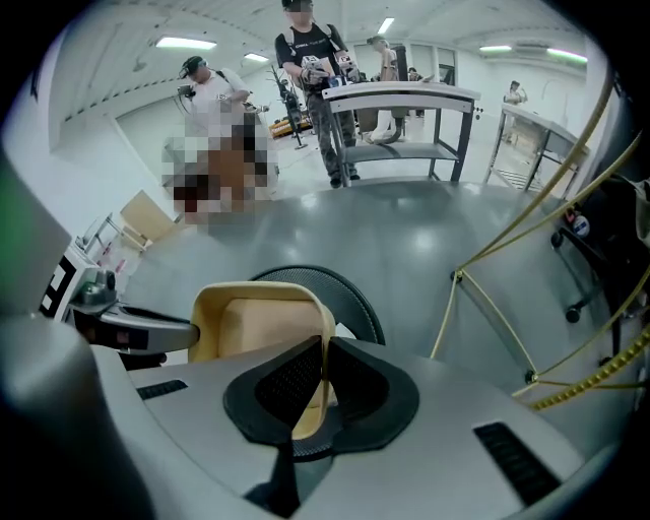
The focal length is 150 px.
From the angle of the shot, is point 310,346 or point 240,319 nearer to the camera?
point 310,346

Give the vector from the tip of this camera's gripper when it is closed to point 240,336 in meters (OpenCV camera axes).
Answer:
(-0.091, 0.031, 0.047)

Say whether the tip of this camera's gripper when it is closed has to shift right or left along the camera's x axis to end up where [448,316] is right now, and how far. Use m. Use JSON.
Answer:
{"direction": "right", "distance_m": 0.327}

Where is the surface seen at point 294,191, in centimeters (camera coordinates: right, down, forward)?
(-34.4, -77.7, 155.8)

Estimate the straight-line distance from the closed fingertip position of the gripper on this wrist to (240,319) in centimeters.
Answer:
10.3

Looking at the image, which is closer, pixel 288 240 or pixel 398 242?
pixel 398 242

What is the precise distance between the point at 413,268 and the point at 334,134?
0.67 metres

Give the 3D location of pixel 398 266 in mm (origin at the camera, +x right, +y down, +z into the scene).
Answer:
(230, 11, 460)

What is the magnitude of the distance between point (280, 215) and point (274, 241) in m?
0.18

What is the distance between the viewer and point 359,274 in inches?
18.88

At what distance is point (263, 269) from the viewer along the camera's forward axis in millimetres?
594

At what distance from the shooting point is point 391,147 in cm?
73.2

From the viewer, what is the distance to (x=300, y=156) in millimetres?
2288

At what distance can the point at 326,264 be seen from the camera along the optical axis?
1.748 feet

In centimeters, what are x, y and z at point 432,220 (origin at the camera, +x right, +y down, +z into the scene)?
(42.0, -16.7, 52.6)

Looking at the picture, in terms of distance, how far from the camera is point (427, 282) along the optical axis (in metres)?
0.41

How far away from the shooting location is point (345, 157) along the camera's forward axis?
74.6cm

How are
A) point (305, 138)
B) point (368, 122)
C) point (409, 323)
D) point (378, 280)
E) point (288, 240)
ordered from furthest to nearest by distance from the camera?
point (305, 138) → point (368, 122) → point (288, 240) → point (378, 280) → point (409, 323)

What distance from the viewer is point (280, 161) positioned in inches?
93.27

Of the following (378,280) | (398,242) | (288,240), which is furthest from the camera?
(288,240)

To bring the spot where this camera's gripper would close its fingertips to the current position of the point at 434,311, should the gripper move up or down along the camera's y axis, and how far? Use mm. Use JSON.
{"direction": "down", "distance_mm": 77}

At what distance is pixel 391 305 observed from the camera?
1.316 feet

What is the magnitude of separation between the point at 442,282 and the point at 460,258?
4.97 inches

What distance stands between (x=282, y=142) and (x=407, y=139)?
128.87 inches

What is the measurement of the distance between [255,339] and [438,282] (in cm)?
47.9

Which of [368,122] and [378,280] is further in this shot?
[368,122]

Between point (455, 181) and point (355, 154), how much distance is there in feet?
1.89
